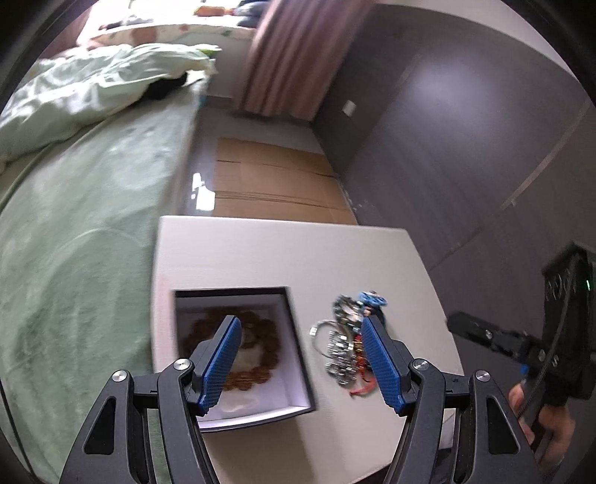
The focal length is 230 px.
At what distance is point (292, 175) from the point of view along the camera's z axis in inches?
45.18

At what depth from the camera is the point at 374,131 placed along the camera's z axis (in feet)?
3.17

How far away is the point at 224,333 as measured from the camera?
0.309 feet

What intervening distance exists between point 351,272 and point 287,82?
1437mm

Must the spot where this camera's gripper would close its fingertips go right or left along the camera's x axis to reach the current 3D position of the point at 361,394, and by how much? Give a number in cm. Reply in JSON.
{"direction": "right", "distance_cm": 7.4}

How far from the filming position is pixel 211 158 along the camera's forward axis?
1.01 metres

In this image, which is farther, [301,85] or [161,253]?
[301,85]

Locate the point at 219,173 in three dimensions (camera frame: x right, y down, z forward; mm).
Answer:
(-374, -400, 974)

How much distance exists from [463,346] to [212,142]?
1.48 metres

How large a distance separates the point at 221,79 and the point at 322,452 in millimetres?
1795

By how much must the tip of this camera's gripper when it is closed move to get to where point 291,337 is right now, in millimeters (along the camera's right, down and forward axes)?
(-8, 35, 65)

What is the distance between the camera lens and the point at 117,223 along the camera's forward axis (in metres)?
0.23

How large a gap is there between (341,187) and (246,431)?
125.6 cm

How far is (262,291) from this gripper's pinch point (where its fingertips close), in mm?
81

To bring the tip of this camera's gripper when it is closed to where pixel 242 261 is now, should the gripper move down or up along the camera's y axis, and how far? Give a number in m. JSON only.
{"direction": "up", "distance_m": 0.032}

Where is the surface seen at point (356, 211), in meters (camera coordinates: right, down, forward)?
(0.289, -0.243, 1.130)

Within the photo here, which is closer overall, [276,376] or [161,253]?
[276,376]

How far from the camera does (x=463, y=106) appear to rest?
0.52 m

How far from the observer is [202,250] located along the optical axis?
259 mm

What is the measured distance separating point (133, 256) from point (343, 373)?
0.28m

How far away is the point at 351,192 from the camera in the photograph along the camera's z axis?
1.17 m

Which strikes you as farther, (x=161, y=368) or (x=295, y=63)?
(x=295, y=63)

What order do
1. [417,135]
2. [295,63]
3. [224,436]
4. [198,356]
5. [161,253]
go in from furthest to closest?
[295,63] > [417,135] > [161,253] > [224,436] > [198,356]

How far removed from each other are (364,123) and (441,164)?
0.55 meters

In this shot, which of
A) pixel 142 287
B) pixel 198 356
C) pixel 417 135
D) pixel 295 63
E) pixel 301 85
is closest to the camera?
pixel 198 356

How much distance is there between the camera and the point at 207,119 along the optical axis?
1.19 m

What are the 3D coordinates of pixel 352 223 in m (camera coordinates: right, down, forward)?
(0.261, -0.173, 1.102)
